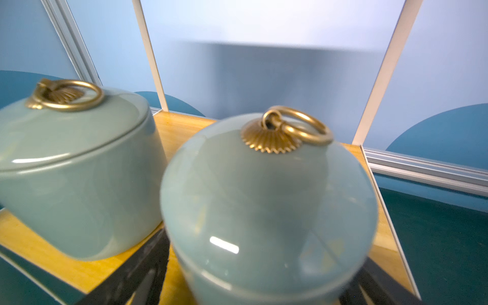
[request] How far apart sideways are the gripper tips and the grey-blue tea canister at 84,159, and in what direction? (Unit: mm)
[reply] left 76
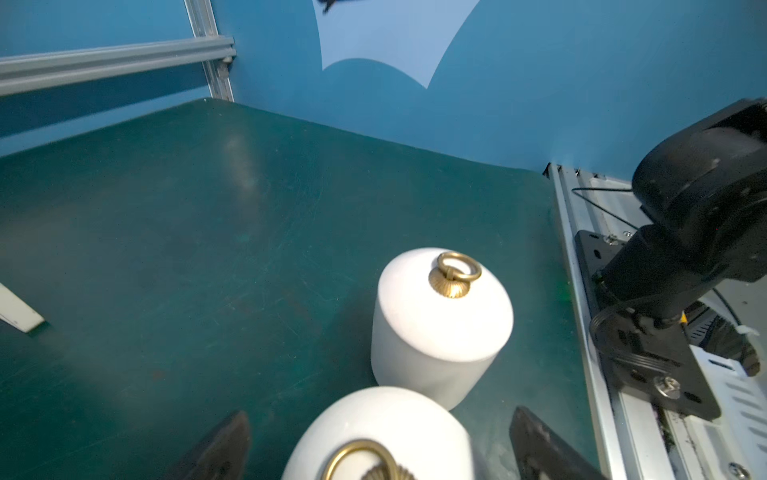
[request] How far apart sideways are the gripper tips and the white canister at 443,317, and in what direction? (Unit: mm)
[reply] right 32
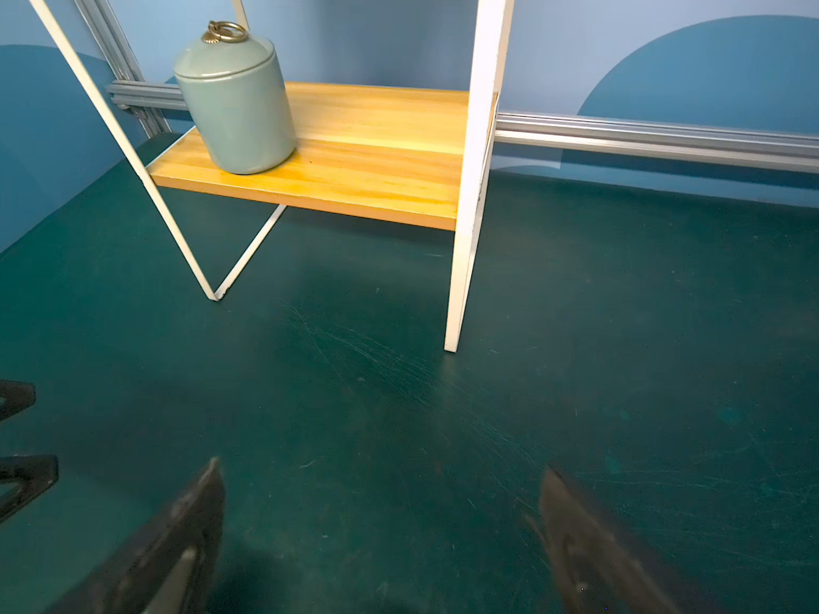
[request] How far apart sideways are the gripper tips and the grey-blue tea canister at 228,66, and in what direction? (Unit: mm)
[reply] left 108
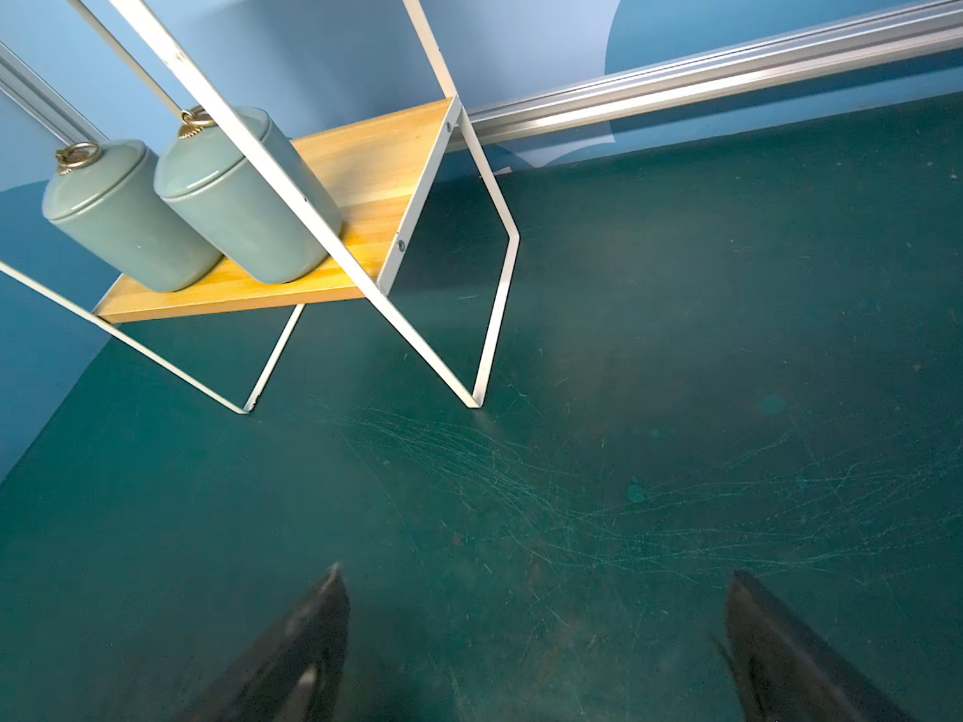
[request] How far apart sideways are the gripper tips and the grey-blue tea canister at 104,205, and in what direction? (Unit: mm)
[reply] left 286
